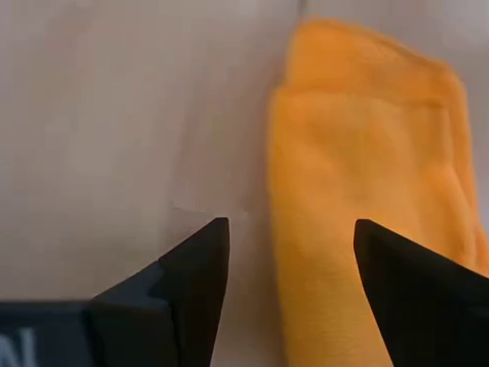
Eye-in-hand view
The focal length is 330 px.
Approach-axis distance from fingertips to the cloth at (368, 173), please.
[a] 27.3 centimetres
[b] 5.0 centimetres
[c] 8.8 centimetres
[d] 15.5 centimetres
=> b
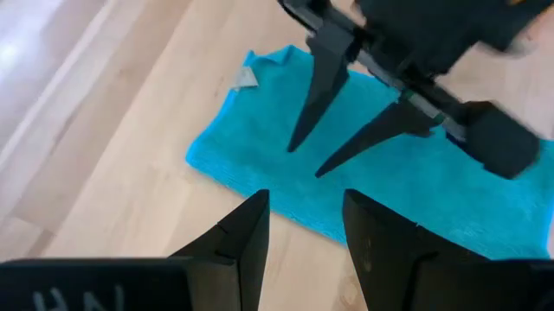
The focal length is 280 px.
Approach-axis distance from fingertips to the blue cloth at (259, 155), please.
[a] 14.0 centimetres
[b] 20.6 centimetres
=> a
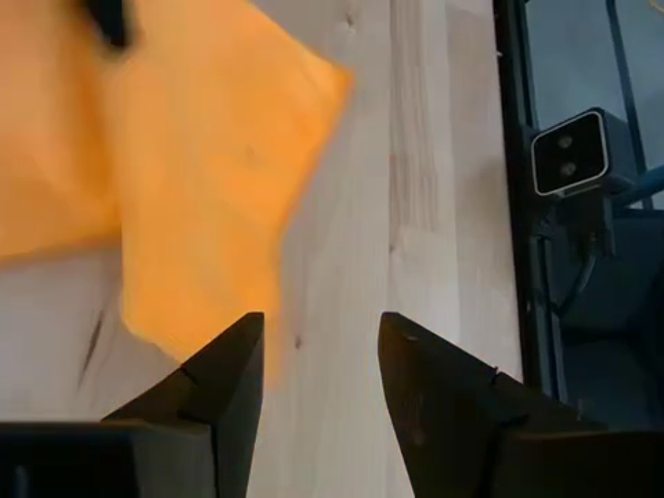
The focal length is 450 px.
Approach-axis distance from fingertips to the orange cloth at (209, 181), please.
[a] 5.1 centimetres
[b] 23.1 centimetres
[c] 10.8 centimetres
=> c
